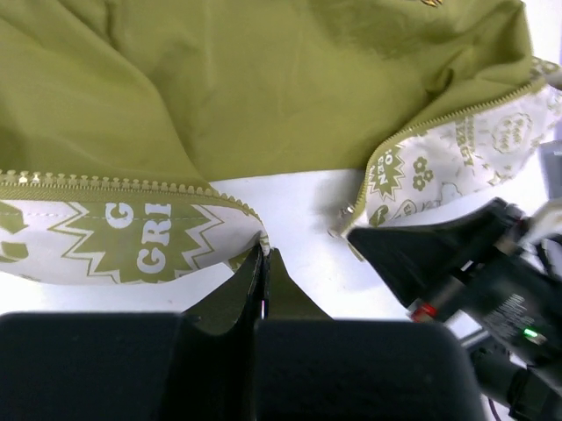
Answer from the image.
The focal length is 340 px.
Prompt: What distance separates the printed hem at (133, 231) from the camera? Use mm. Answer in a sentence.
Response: In camera coordinates, the printed hem at (133, 231) has a depth of 131 millimeters.

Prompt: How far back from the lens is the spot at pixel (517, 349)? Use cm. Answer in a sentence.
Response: From the viewpoint of this photo, the spot at pixel (517, 349) is 22.8 centimeters away.

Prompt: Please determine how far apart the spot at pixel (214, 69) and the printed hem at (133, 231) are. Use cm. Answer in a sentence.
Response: The spot at pixel (214, 69) and the printed hem at (133, 231) are 16.2 centimeters apart.

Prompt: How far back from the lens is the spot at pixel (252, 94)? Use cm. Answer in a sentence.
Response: From the lens, the spot at pixel (252, 94) is about 28.0 centimeters away.

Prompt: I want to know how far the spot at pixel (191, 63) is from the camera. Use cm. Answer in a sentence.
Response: The camera is separated from the spot at pixel (191, 63) by 23.9 centimeters.

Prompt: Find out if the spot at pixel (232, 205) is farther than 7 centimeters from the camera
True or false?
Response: True

